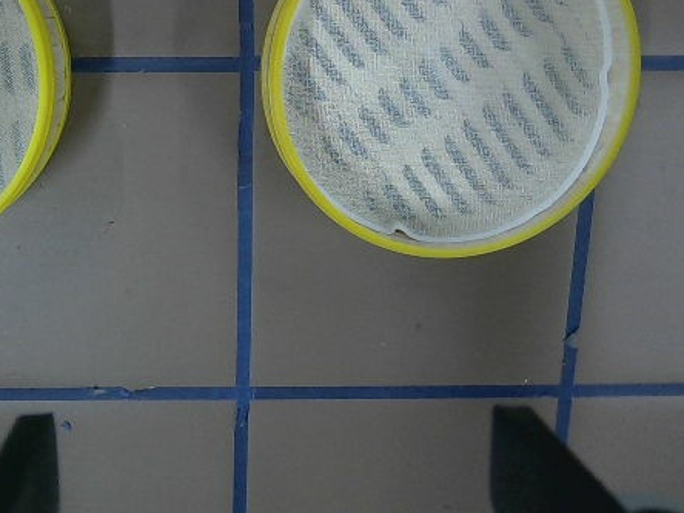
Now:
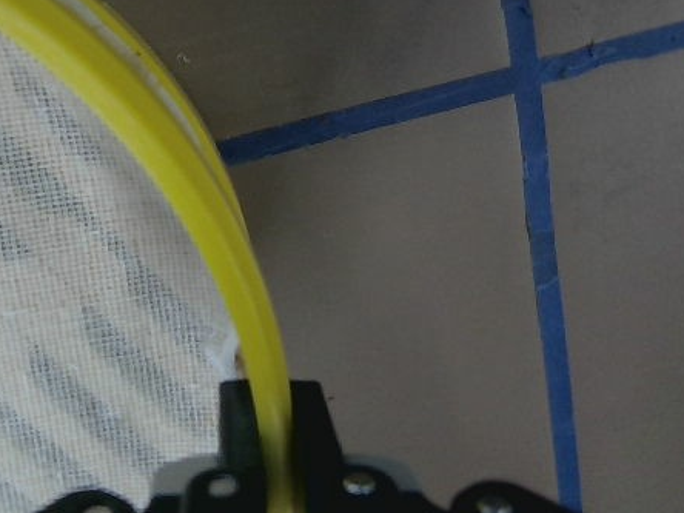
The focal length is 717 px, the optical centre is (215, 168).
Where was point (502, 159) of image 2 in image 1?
[229, 106]
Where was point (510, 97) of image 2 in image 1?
[237, 73]
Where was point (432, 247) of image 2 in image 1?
[183, 146]
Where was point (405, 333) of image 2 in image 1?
[161, 193]
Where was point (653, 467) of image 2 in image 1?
[298, 322]
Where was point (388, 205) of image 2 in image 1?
[163, 116]
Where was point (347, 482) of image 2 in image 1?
on the gripper
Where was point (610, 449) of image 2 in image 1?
[273, 301]
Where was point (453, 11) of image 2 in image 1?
[212, 19]
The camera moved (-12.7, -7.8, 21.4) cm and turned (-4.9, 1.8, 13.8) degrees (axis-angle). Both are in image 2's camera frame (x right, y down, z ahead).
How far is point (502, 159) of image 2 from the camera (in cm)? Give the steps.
Match in image 1: (229, 106)
Lens distortion: small
With the camera's turn undone = (229, 106) rotated by (4.9, -1.8, -13.8) degrees = (184, 45)
Parallax in x = 184 − 502 = -318 px
Pixels from centre = 184 − 215 = -31 px
Depth = (focal length × move right − pixels from centre × move ahead) ÷ parallax = (717 × (-12.7) − (-31) × 21.4) ÷ (-318) = (-9105.9 − (-663.4)) ÷ (-318) = -8442.5 ÷ (-318) = 26.5 cm
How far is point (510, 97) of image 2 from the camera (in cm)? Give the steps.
Match in image 1: (237, 73)
Lens distortion: small
With the camera's turn undone = (237, 73) rotated by (4.9, -1.8, -13.8) degrees = (184, 10)
Parallax in x = 184 − 510 = -326 px
Pixels from centre = 184 − 215 = -31 px
Depth = (focal length × move right − pixels from centre × move ahead) ÷ parallax = (717 × (-12.7) − (-31) × 21.4) ÷ (-326) = (-9105.9 − (-663.4)) ÷ (-326) = -8442.5 ÷ (-326) = 25.9 cm
